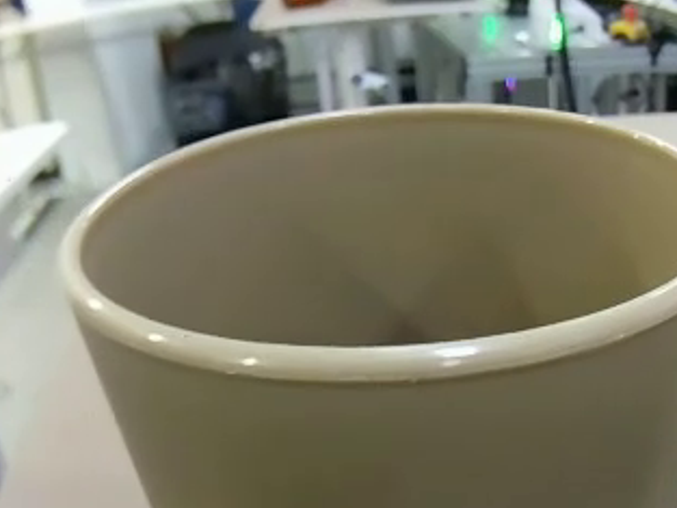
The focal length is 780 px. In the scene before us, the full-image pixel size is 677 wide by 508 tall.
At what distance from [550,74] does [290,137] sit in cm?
190.8

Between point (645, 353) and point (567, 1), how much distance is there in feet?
6.677

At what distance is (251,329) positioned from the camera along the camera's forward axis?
0.440 ft

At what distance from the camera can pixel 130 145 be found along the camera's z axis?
356.5 cm

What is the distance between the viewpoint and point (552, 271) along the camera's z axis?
0.134 meters

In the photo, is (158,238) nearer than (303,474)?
No

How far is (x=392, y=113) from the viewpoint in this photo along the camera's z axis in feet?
0.441

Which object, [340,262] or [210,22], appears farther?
[210,22]

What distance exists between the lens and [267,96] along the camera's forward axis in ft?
9.206

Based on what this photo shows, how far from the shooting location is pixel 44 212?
3.257 metres

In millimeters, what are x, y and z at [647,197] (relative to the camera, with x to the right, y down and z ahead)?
(46, -9, 112)

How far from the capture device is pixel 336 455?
0.068 meters

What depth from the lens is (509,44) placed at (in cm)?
207.9

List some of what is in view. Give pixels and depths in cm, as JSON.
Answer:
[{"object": "cup", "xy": [401, 452], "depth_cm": 6.7}]

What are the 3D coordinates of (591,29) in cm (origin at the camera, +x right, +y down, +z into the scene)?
(63.9, -58.5, 189.9)

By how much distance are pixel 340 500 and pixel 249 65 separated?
2.846m

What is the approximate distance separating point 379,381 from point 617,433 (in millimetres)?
25
